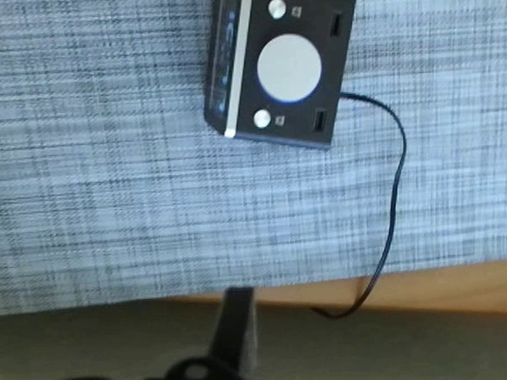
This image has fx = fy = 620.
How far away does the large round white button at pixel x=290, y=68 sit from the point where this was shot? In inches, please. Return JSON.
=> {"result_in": 15.0}
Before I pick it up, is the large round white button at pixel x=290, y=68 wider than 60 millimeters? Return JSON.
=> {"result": false}
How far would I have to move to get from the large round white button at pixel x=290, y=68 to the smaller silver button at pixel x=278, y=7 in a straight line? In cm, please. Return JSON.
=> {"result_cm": 3.6}
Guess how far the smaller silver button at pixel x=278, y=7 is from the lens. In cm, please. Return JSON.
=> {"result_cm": 37.1}
